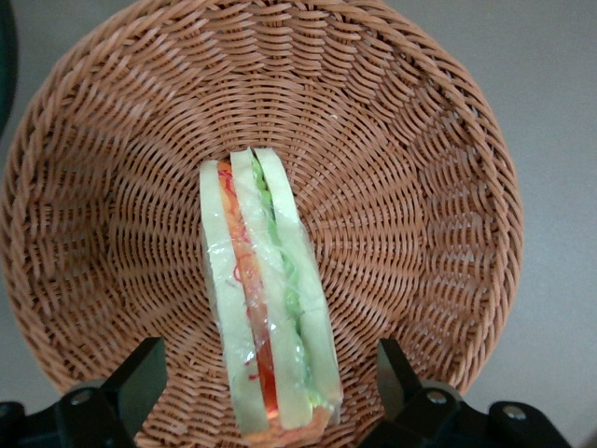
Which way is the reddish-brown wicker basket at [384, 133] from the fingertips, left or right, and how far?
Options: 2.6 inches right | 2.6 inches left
2.6 inches right
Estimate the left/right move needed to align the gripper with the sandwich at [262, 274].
0.2 inches left
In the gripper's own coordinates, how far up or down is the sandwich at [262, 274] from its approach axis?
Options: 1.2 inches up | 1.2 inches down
1.2 inches up
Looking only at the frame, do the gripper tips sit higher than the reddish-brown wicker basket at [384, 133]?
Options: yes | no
no
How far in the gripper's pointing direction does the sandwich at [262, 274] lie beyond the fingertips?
0.4 inches
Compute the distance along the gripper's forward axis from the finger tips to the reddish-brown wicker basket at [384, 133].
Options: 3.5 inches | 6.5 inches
3.5 inches
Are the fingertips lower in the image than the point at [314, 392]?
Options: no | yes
no
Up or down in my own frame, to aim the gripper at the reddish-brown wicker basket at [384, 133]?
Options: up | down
up
